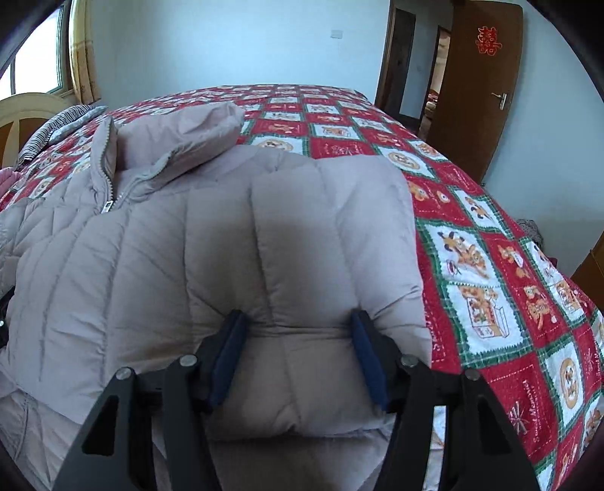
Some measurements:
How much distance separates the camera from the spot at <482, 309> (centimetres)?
13.4 centimetres or so.

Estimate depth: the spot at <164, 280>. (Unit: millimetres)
Maybe 109 millimetres.

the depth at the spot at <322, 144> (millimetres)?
Looks like 304 millimetres.

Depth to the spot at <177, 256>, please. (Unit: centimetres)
The depth is 11.8 centimetres.

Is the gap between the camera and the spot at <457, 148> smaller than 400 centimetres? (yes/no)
yes

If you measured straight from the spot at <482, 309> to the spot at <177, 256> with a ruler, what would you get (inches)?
Approximately 8.5 inches.

